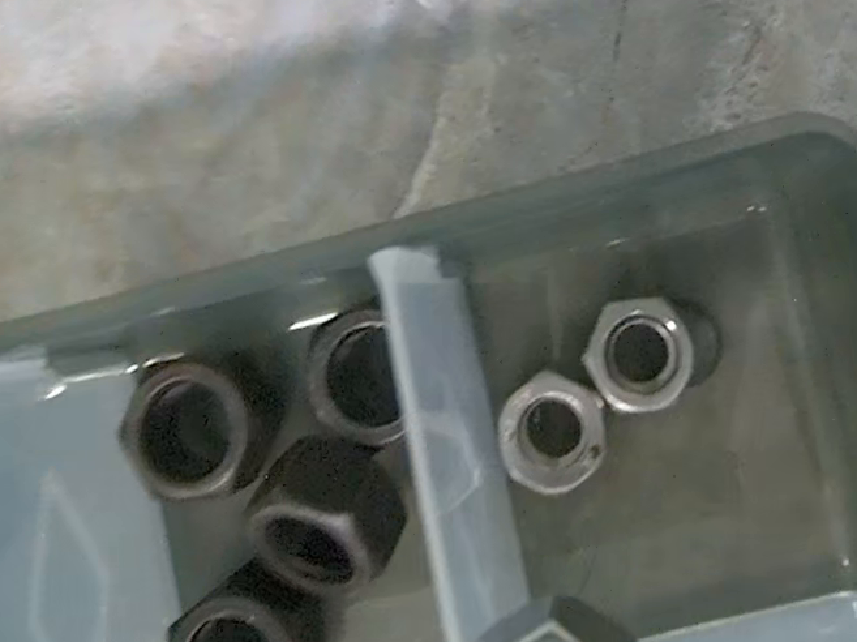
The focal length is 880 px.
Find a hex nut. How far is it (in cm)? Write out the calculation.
Position in the image: (328, 516)
Edge pixels: (293, 583), (362, 447)
Apparent size = sqrt((362 - 293)^2 + (583 - 447)^2) = 153 px
Real size: about 2.6 cm
Depth = focal length * real size / apparent size = 880 * 2.6 / 153 = 15.0 cm
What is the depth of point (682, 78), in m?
0.17
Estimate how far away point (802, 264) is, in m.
0.16
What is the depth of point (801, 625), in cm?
15.0
